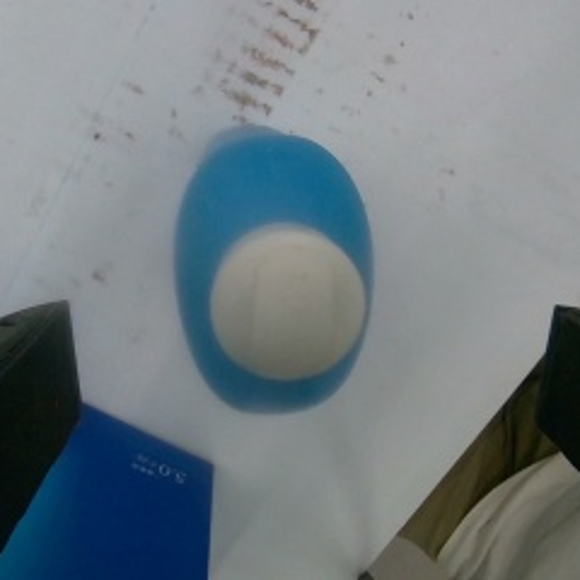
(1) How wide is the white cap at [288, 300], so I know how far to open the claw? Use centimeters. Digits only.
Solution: 3.2
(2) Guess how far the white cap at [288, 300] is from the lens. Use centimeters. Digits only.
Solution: 10.0
